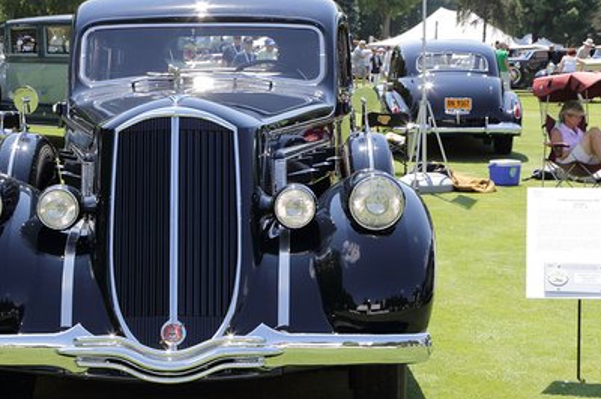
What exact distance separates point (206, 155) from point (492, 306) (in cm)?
322

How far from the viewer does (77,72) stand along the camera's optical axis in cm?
601

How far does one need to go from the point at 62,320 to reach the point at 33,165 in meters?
2.25

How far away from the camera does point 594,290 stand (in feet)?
17.0

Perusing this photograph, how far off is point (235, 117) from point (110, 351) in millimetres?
1193

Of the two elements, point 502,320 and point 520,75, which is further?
point 520,75

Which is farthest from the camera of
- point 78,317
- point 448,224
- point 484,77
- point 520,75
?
point 520,75

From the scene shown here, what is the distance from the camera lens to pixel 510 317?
21.6ft

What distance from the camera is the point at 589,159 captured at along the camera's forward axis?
10.7 metres

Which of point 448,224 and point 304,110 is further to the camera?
point 448,224

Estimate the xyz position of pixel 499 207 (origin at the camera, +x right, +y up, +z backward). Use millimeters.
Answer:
(2130, -90, -10908)

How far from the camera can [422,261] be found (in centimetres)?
418

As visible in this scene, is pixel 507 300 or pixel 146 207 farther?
pixel 507 300

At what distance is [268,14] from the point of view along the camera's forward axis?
6.15 m

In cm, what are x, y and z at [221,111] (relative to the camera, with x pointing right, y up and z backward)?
(-34, 38, -439)

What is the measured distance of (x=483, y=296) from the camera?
713 centimetres

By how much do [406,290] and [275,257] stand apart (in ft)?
1.84

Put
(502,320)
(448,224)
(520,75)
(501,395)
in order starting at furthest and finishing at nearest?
1. (520,75)
2. (448,224)
3. (502,320)
4. (501,395)

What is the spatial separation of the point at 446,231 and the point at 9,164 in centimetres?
482

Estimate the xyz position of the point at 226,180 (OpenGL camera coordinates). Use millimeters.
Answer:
(-312, 79, -4220)

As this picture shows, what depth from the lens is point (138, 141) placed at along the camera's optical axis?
422cm

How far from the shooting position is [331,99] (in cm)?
575

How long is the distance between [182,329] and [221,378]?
25 centimetres
